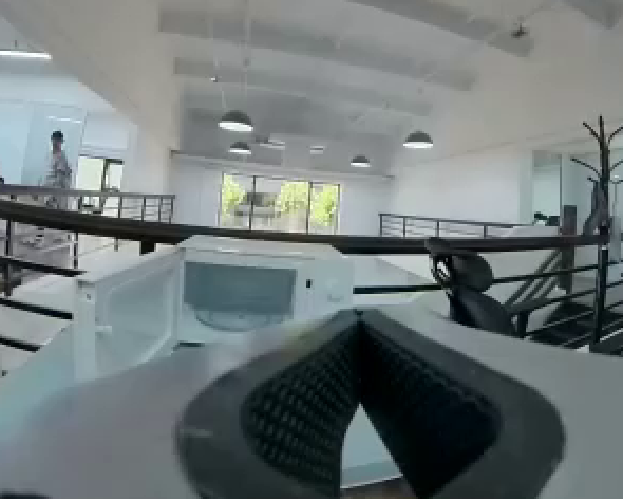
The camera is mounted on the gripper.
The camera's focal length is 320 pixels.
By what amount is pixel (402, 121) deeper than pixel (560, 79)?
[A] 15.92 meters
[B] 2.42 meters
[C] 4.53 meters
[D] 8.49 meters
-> [B] 2.42 meters
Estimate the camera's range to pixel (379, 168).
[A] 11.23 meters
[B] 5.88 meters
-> [B] 5.88 meters
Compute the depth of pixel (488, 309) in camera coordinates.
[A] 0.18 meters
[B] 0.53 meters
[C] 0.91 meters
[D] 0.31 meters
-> [C] 0.91 meters
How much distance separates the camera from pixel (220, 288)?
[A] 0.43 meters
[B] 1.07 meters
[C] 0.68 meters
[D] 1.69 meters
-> [B] 1.07 meters
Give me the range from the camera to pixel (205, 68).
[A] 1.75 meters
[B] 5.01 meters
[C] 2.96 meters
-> [B] 5.01 meters
